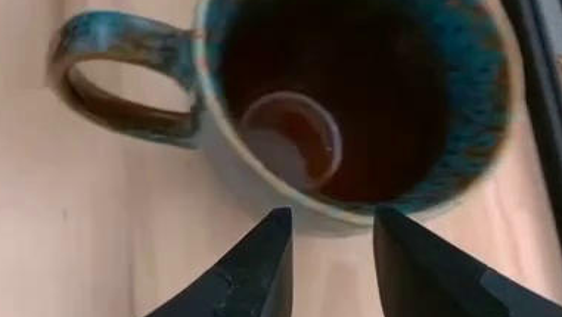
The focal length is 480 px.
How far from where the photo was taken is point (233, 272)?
0.073 metres

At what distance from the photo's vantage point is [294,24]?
0.619 feet

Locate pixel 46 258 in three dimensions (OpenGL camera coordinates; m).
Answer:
(-0.120, -0.051, -0.249)

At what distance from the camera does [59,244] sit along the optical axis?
252 millimetres

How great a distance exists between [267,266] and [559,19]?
1685 millimetres

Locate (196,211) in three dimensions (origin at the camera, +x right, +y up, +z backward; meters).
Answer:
(-0.039, -0.025, -0.228)

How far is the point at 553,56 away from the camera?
0.330 m

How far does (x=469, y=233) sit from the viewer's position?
0.287 meters

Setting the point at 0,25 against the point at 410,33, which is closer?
the point at 410,33

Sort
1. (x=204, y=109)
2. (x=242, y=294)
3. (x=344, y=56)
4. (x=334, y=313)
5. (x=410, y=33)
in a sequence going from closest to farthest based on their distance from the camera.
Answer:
(x=242, y=294) < (x=204, y=109) < (x=410, y=33) < (x=344, y=56) < (x=334, y=313)

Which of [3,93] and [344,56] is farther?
[3,93]

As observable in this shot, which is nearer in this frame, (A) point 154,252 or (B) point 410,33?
(B) point 410,33

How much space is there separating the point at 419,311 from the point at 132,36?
0.100m

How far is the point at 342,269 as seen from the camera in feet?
0.781

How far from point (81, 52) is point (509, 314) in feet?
0.393

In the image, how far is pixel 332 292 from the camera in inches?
9.21

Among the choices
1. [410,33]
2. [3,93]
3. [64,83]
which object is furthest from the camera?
[3,93]

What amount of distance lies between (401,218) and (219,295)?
4.7 cm

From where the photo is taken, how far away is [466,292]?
0.218 ft

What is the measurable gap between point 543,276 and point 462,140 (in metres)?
0.196

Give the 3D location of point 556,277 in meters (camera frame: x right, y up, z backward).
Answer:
(0.175, -0.076, -0.300)

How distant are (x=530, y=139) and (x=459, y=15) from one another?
0.200 m

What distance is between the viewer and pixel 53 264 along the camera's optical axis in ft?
0.818
